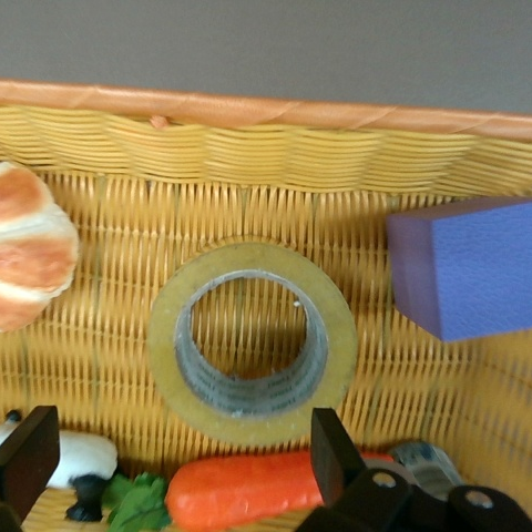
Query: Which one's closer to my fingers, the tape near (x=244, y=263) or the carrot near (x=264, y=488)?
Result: the tape
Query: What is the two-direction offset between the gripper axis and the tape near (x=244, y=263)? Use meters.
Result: 0.027 m right, then 0.061 m up
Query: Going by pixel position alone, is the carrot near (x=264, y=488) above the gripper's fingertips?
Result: no
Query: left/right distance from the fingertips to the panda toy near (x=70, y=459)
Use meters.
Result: 0.077 m left
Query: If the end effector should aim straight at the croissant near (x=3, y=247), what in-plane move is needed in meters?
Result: 0.099 m left, then 0.069 m up
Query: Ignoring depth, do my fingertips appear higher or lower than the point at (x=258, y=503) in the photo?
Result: higher
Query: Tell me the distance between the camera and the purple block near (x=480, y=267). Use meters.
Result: approx. 0.201 m
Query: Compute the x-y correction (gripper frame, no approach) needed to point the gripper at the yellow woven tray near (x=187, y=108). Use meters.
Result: 0.001 m left, then 0.135 m up
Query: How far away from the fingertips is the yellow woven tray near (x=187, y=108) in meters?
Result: approx. 0.144 m
